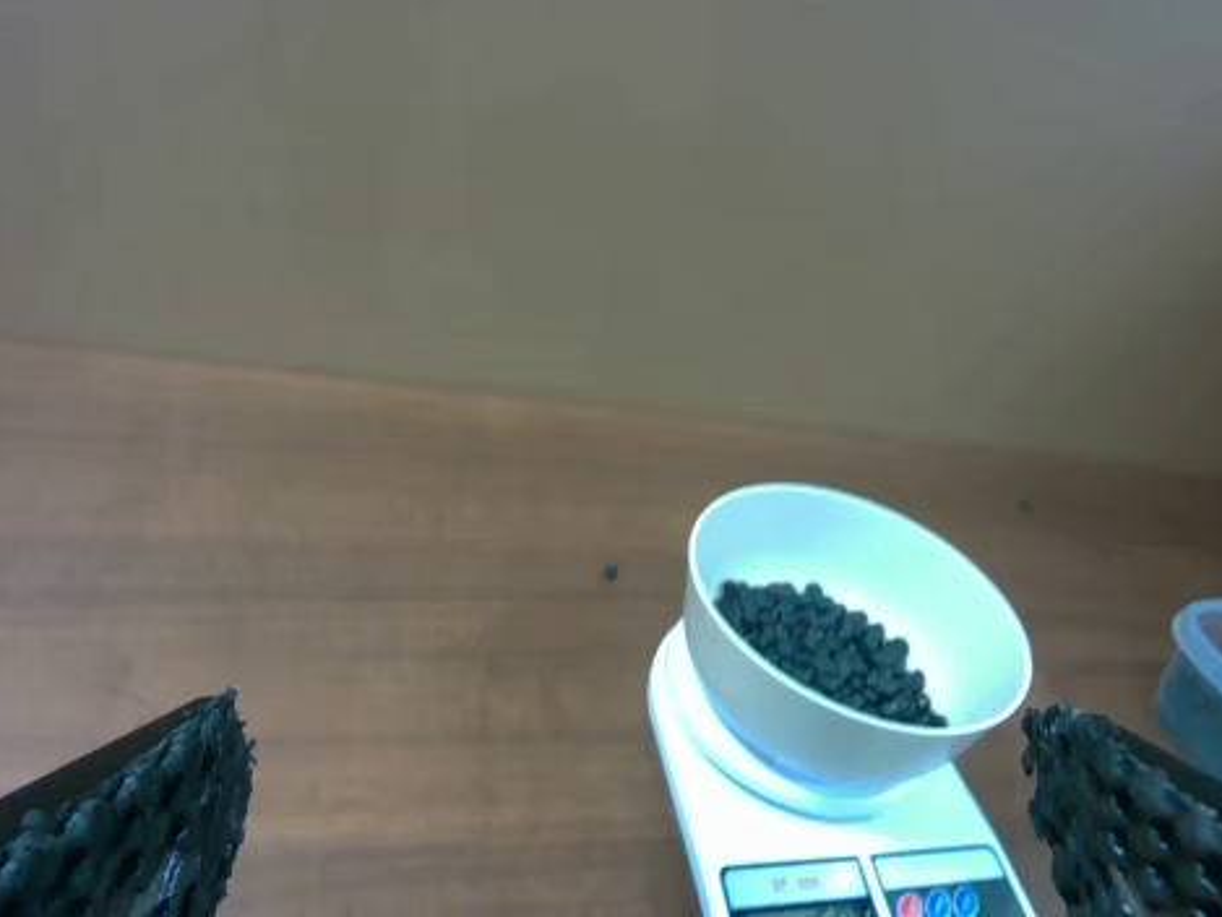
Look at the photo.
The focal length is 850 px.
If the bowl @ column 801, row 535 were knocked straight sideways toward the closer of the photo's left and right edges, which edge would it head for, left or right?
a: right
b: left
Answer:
a
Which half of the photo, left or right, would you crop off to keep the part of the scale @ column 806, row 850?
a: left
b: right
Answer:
a
